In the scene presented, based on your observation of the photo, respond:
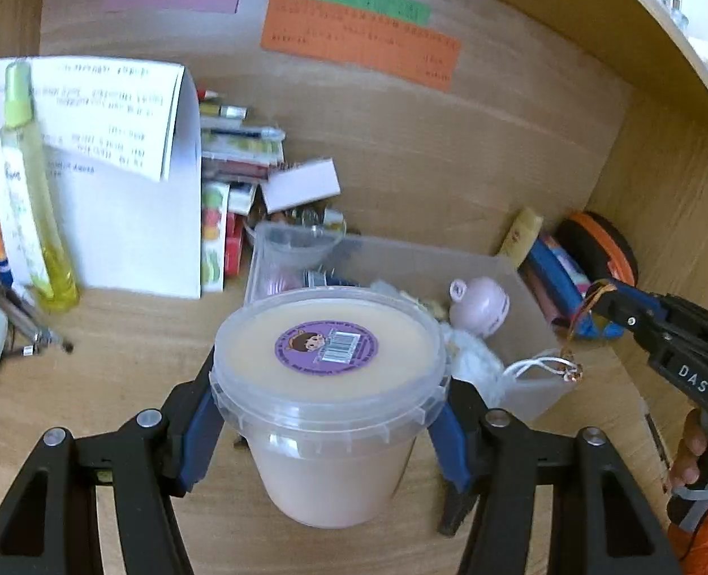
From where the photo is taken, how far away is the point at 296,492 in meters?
0.091

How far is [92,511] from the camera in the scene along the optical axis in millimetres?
51

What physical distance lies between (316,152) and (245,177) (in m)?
0.124

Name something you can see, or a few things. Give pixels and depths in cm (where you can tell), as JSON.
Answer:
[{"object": "yellow-green bottle", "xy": [31, 190], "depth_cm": 16.1}, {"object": "clear plastic bin", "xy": [518, 289]}]

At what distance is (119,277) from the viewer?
26.9 cm

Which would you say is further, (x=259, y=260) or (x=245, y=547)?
(x=259, y=260)

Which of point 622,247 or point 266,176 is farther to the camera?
point 622,247

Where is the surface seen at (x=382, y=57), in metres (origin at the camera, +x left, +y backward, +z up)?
(-0.034, -0.299, 0.233)

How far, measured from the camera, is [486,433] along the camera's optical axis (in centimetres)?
7.5

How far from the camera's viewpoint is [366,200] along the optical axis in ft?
1.346

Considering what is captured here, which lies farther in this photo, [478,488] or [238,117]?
[238,117]

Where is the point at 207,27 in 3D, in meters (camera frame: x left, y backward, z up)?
(0.136, -0.243, 0.248)

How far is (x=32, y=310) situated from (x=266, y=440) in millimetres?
298

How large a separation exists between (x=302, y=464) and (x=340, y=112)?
0.341 metres

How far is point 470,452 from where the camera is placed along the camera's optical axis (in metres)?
0.071

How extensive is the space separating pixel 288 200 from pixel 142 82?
0.183 metres

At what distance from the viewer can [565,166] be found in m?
0.423

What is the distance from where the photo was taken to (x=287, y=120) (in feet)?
1.077
